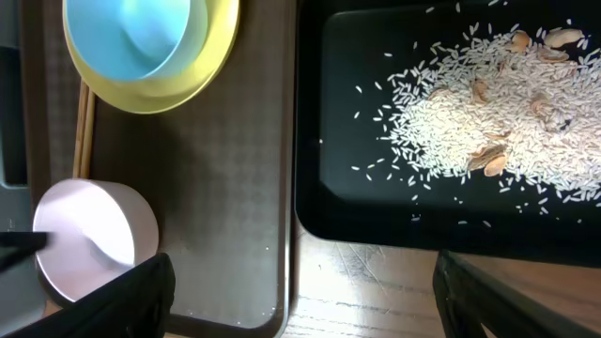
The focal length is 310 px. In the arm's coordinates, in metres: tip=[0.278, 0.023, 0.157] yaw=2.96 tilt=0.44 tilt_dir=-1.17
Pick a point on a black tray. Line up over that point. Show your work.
Black tray: at (353, 209)
Spot straight below the gripper: (348, 197)
Gap right in the picture: about 0.005 m
Gap up in the picture: about -0.010 m
Picture right, in the arm's axes = (cos(yaw), sin(yaw)) = (cos(2.96), sin(2.96)) = (-0.984, 0.181)
Picture up, in the arm's axes = (-sin(yaw), cos(yaw)) = (-0.181, -0.984)
Move = gap right * picture right + gap up * picture up = 0.005 * (-0.984, 0.181) + (-0.010) * (-0.181, -0.984) = (-0.003, 0.011) m
New position = tip + move = (0.278, 0.023) + (-0.003, 0.011) = (0.275, 0.034) m
Distance to move = sqrt((-0.003)^2 + 0.011^2) = 0.011 m
Lined up to begin with (within 0.02 m)? 0.011 < 0.02, so yes
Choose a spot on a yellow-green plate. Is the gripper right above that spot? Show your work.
Yellow-green plate: at (151, 95)
Spot straight below the gripper: (348, 197)
Gap right in the picture: about -0.188 m
Gap up in the picture: about 0.092 m
Picture right, in the arm's axes = (cos(yaw), sin(yaw)) = (cos(2.96), sin(2.96)) = (-0.984, 0.181)
Picture up, in the arm's axes = (-sin(yaw), cos(yaw)) = (-0.181, -0.984)
Move = gap right * picture right + gap up * picture up = -0.188 * (-0.984, 0.181) + 0.092 * (-0.181, -0.984) = (0.168, -0.125) m
New position = tip + move = (0.278, 0.023) + (0.168, -0.125) = (0.446, -0.102) m
Distance to move = sqrt(0.168^2 + (-0.125)^2) = 0.209 m
Lined up (within 0.02 m)? 0.209 >= 0.02, so no
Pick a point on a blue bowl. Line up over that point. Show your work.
Blue bowl: at (128, 32)
Spot straight below the gripper: (348, 197)
Gap right in the picture: about -0.212 m
Gap up in the picture: about 0.152 m
Picture right, in the arm's axes = (cos(yaw), sin(yaw)) = (cos(2.96), sin(2.96)) = (-0.984, 0.181)
Picture up, in the arm's axes = (-sin(yaw), cos(yaw)) = (-0.181, -0.984)
Move = gap right * picture right + gap up * picture up = -0.212 * (-0.984, 0.181) + 0.152 * (-0.181, -0.984) = (0.181, -0.188) m
New position = tip + move = (0.278, 0.023) + (0.181, -0.188) = (0.459, -0.165) m
Distance to move = sqrt(0.181^2 + (-0.188)^2) = 0.261 m
Lined up to begin with (within 0.02 m)? 0.261 >= 0.02, so no
